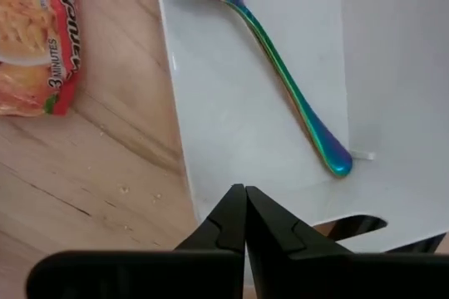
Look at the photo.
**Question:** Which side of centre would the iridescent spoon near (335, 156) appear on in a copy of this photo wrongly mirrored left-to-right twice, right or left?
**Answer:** right

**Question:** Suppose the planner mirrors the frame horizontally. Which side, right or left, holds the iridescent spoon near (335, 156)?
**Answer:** left

